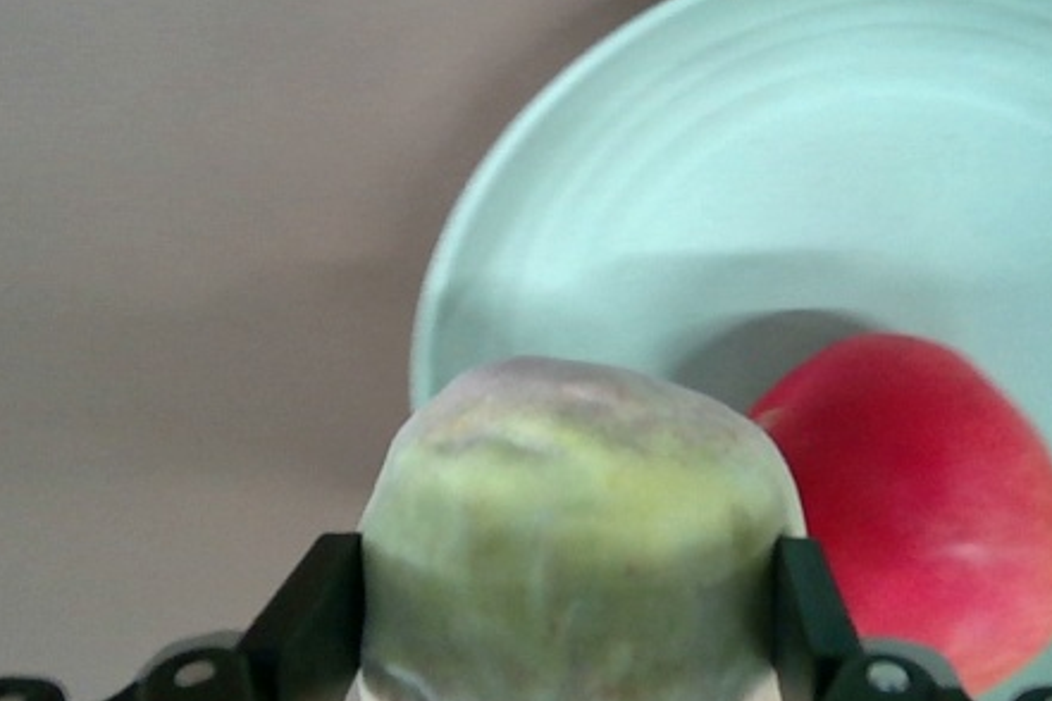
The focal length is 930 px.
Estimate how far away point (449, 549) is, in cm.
13.1
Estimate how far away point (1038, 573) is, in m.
0.19
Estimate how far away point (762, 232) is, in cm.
22.7
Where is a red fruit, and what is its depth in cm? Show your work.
Position in the image: (941, 511)
Opposite edges: (852, 337), (1017, 668)
Size in pixels = sqrt((1017 - 852)**2 + (668 - 337)**2) = 370 px
Actual size ~ 8.0 cm
Distance = focal length * actual size / size in pixels = 930 * 8.0 / 370 = 20.1 cm
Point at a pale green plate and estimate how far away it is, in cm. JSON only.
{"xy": [1015, 146], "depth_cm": 21.7}
